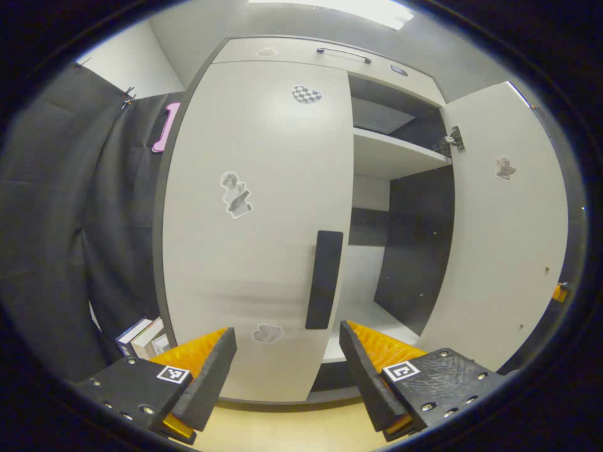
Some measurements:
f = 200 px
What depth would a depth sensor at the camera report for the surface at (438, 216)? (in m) 0.363 m
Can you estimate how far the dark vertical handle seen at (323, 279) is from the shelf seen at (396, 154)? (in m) 0.312 m
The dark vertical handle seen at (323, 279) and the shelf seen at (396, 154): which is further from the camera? the shelf
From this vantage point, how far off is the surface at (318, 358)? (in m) 0.251 m
